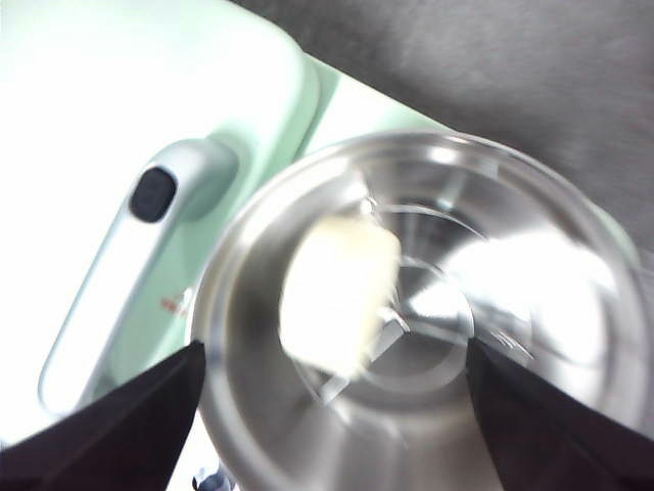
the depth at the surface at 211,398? 0.165 metres
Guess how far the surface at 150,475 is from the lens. 0.094 metres
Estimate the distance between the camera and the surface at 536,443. 0.087 metres
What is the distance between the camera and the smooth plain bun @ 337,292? 0.176 metres
